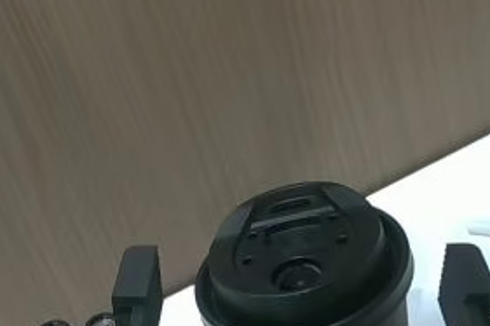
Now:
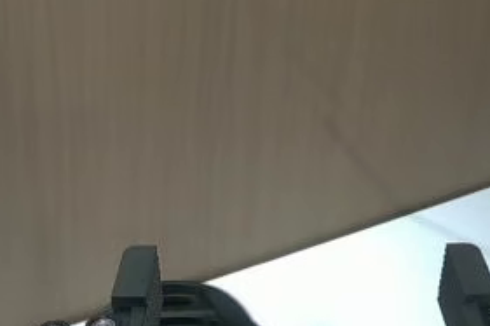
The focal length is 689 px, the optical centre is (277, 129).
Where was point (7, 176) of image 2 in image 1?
[138, 129]
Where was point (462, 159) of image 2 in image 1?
out of view
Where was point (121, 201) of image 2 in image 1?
[257, 131]
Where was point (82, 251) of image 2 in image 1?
[233, 188]
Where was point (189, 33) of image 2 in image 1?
out of view
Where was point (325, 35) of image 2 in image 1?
out of view
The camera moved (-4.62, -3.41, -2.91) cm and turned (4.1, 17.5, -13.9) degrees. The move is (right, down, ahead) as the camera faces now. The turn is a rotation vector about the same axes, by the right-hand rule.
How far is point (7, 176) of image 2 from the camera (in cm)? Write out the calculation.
Same point in image 1: (138, 129)
Lens distortion: small
Corrected for the turn = (138, 129) rotated by (-4.1, -17.5, 13.9) degrees = (-103, 116)
Shift in x = -103 − 7 = -110 px
Pixels from centre = -103 − 277 = -380 px
Depth = (focal length × move right − pixels from centre × move ahead) / shift = (689 × (-4.62) − (-380) × (-2.91)) / (-110) = (-3183.18 − 1105.8) / (-110) = -4288.98 / (-110) = 39.0 cm
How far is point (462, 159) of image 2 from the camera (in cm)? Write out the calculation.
Same point in image 1: out of view, so can't triangulate
Estimated depth ≈ 67.0 cm
